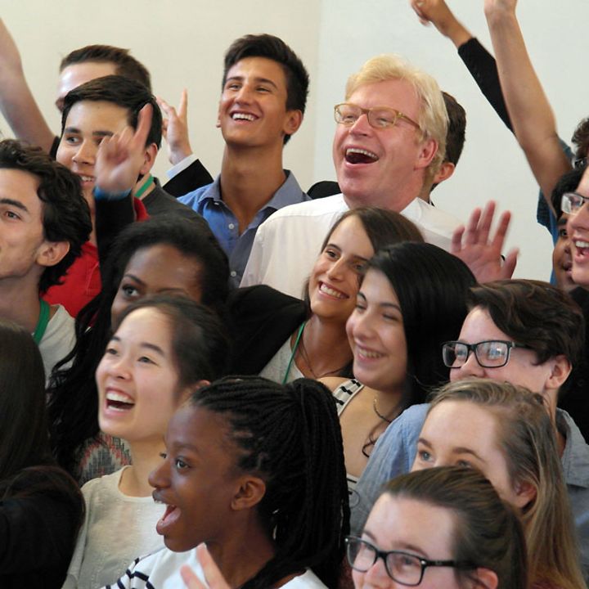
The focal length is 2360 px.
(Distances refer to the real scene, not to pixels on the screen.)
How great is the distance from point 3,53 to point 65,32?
2.68 m

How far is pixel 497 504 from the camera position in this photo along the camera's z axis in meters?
2.84

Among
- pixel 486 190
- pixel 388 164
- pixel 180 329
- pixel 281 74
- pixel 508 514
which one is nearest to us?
pixel 508 514

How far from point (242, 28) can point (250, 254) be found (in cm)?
378

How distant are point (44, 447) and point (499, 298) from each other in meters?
0.89

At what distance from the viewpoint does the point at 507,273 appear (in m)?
4.74

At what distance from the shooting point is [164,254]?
475 centimetres

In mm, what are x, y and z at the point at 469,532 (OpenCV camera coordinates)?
(206, 279, 2768)

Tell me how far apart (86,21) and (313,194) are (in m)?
2.42

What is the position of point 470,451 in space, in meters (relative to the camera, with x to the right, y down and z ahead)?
(0.24, 0.22, 3.24)

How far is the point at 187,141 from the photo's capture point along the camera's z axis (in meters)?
7.52

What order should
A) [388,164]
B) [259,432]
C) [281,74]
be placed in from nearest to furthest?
1. [259,432]
2. [388,164]
3. [281,74]

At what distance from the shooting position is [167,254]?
187 inches

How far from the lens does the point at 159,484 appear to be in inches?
130

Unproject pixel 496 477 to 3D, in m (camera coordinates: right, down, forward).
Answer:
(0.27, 0.25, 3.20)

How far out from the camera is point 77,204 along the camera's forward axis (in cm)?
523

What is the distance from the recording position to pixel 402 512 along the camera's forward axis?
280cm

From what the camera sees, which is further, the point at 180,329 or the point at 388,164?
the point at 388,164

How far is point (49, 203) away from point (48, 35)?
4.15 meters

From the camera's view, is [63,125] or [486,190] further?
[486,190]

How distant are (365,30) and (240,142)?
2.44 meters

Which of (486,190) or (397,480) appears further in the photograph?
(486,190)

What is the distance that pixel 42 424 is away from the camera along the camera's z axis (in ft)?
13.6
